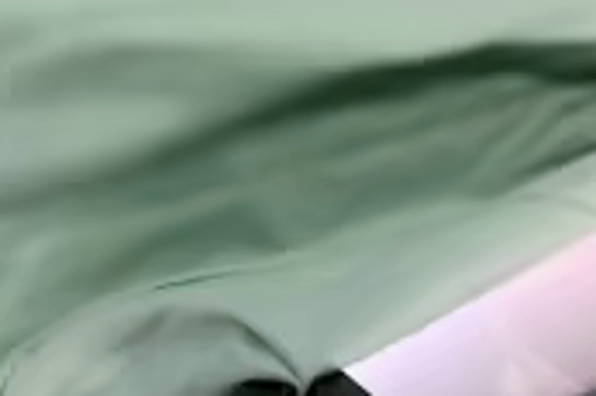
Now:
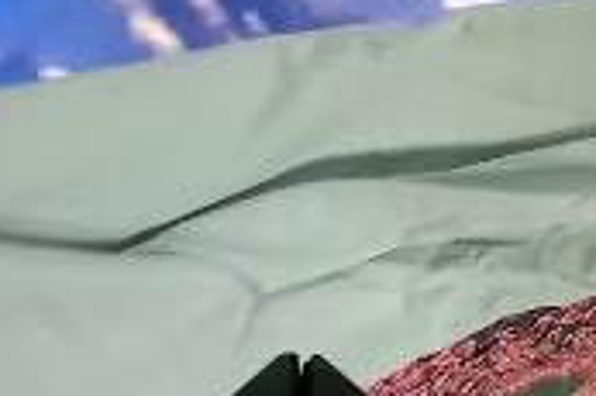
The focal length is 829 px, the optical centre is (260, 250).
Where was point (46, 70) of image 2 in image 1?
out of view
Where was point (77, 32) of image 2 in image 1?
out of view
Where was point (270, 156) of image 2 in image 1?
out of view
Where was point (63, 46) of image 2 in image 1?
out of view
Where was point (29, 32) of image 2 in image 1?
out of view
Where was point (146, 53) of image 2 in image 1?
out of view
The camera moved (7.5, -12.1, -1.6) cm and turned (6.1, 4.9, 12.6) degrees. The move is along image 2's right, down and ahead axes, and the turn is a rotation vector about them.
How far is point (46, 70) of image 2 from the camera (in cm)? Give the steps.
In image 1: out of view, so can't triangulate
Depth ~ 29.2 cm
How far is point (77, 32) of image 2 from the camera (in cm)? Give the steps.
In image 1: out of view, so can't triangulate
Depth ~ 29.8 cm
